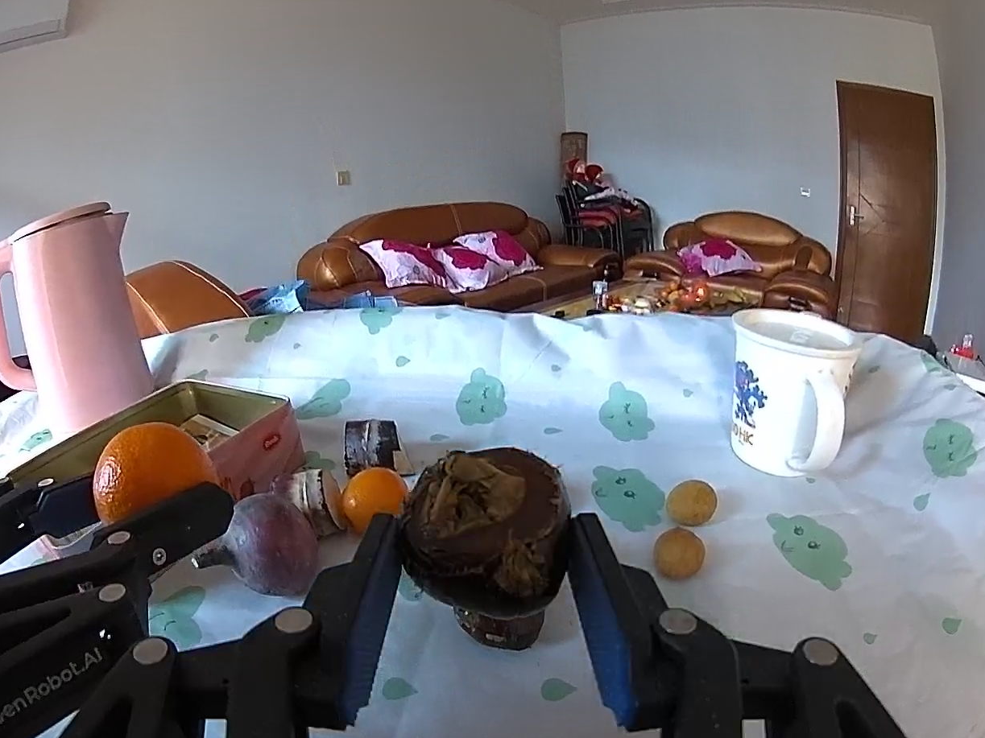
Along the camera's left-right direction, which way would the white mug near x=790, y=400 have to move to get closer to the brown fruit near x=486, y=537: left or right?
left

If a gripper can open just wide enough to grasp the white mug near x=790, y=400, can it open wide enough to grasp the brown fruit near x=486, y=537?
yes

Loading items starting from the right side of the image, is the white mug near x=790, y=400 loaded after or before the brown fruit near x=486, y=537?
before

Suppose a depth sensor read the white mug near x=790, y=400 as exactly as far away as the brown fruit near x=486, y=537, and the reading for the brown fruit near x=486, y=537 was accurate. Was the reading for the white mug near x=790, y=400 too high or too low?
too low

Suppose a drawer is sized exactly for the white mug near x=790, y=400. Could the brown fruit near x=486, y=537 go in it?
yes

